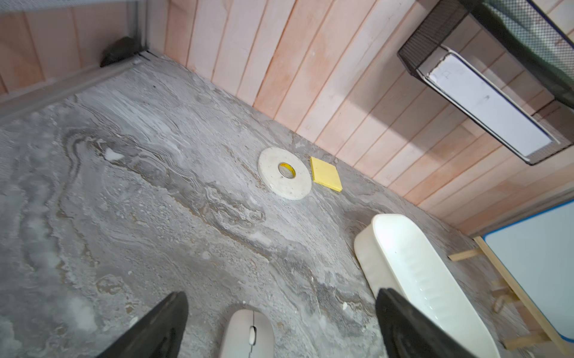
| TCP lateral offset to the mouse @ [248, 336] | left: 34 mm |
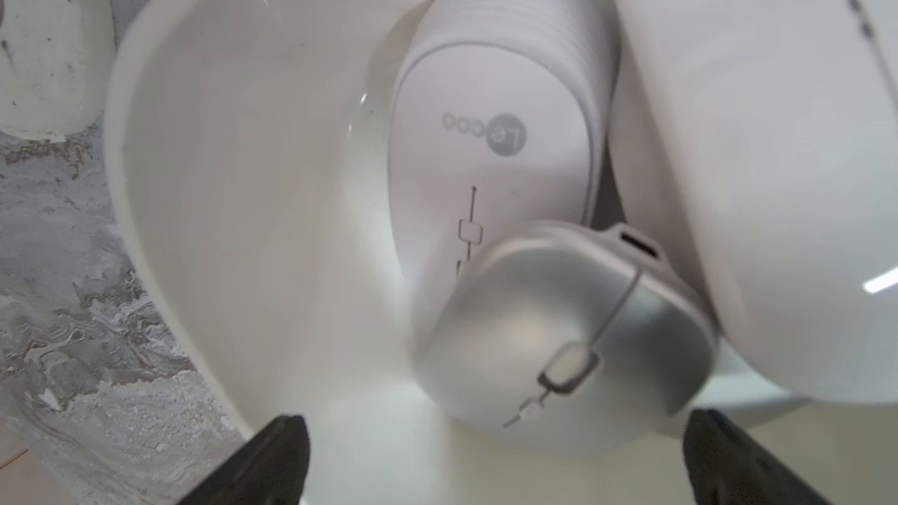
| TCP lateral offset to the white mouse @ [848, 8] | right: 55 mm |
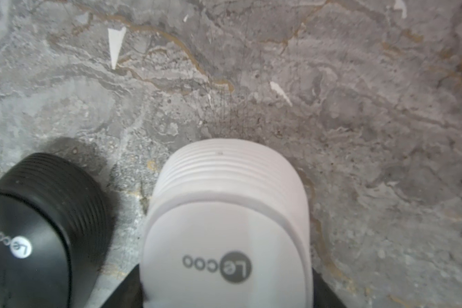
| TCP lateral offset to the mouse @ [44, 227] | left: 77 mm |
